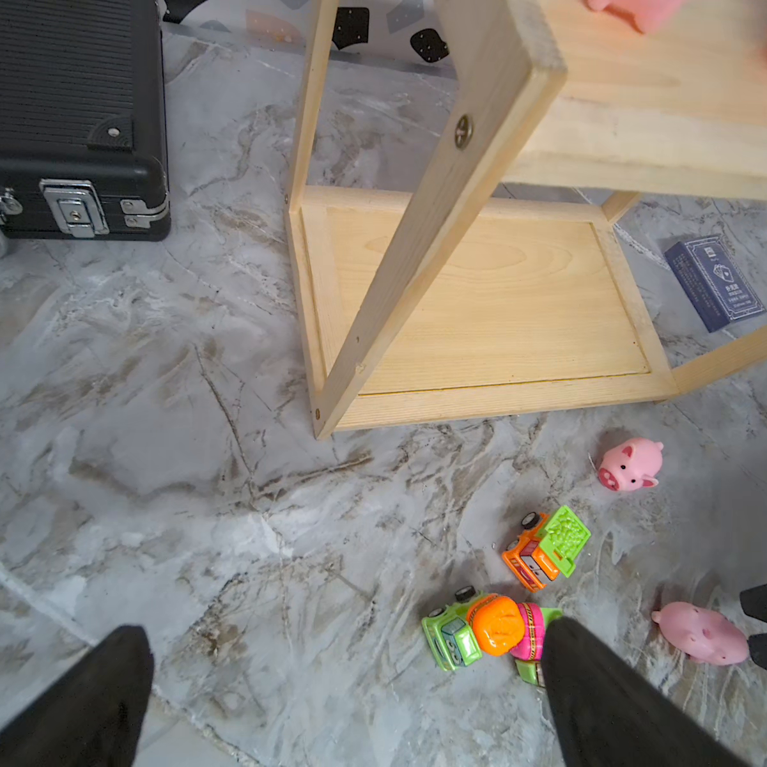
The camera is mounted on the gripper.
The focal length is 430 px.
Query: Perspective aside, which is larger in reality, the blue box located at <721, 294> or the pig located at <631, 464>?
Result: The blue box
Query: Which vertical direction in the frame gets the pig over to the blue box located at <721, 294>?
Result: Up
Query: Holding the camera still, in which sideways direction must the blue box located at <721, 294> be moved to be centred in the image?
Result: Left
Query: Give the horizontal direction the pig has to move in to be centred in the image.
Result: Left
